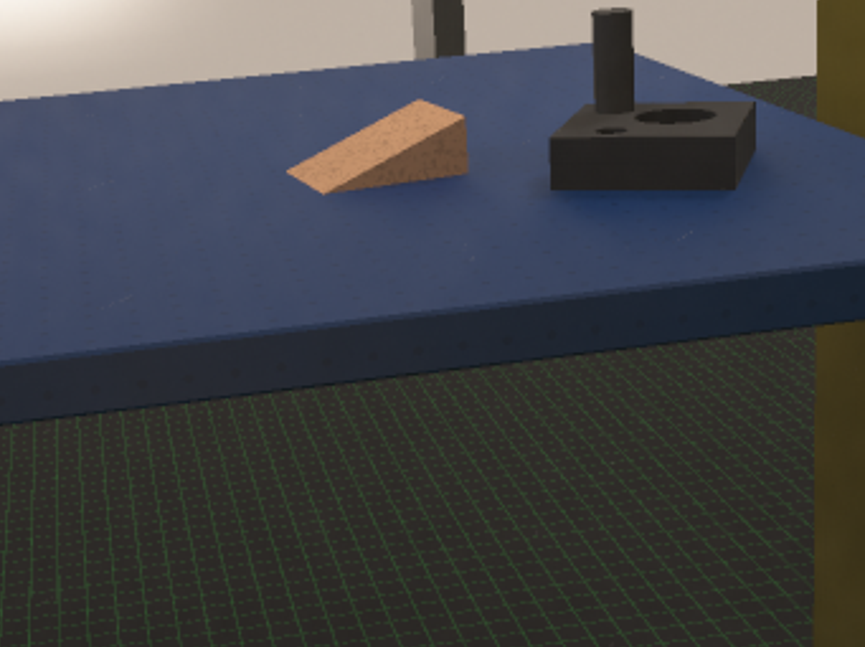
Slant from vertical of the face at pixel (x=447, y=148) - 0°
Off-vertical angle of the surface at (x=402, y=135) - 70°
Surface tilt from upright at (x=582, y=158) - 0°
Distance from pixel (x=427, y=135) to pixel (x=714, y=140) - 18 centimeters
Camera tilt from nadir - 73°
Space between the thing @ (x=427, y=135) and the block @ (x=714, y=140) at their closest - 6 centimeters
